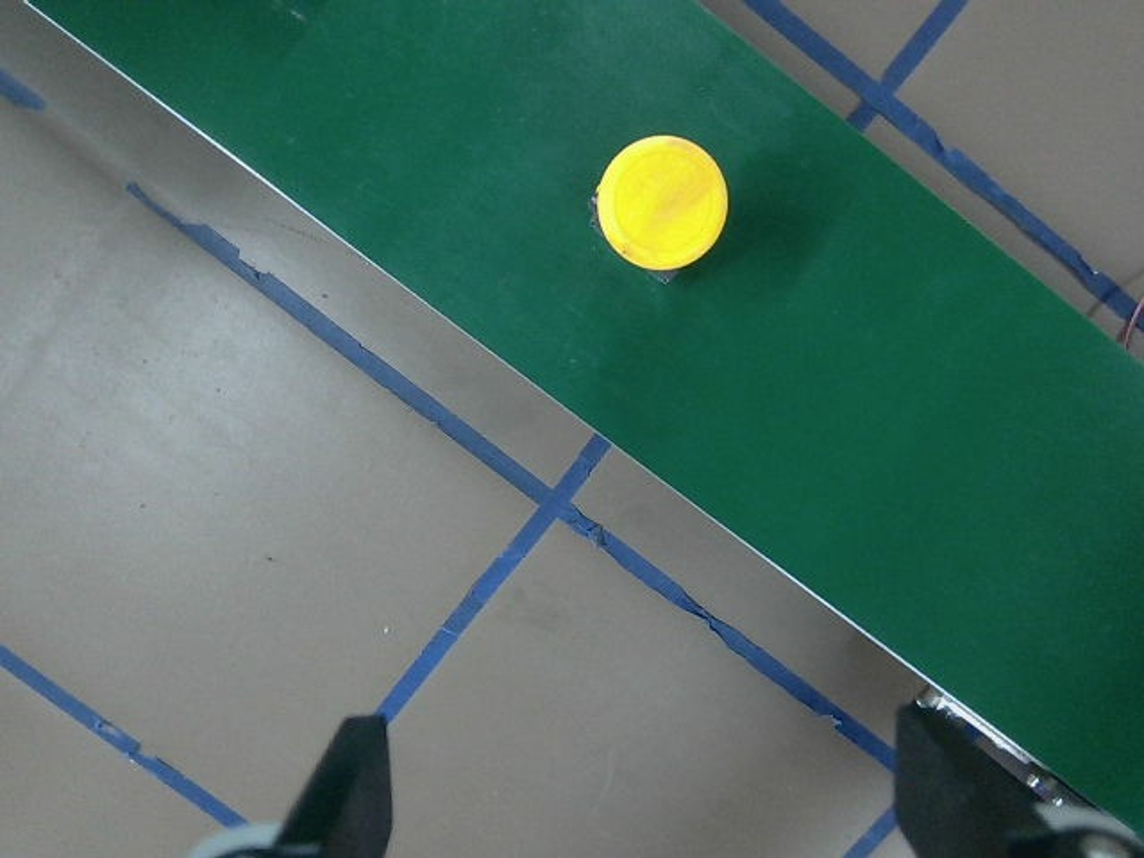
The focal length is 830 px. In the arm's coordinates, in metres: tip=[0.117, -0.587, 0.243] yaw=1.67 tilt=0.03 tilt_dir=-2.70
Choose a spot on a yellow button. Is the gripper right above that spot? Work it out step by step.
Yellow button: at (662, 202)
Going straight down, the gripper lands at: (606, 503)
Offset right in the image ≈ 0.018 m
Offset up in the image ≈ 0.122 m
Image right, in the arm's axes = (cos(yaw), sin(yaw)) = (cos(1.67), sin(1.67)) = (-0.099, 0.995)
Image up, in the arm's axes = (-sin(yaw), cos(yaw)) = (-0.995, -0.099)
Move = offset right × image right + offset up × image up = 0.018 × (-0.099, 0.995) + 0.122 × (-0.995, -0.099) = (-0.123, 0.006) m
New position = tip + move = (0.117, -0.587) + (-0.123, 0.006) = (-0.006, -0.581) m
Length of the move = √((-0.123)² + 0.006²) = 0.123 m
Lined up (within 0.02 m)? 0.123 ≥ 0.02, so no
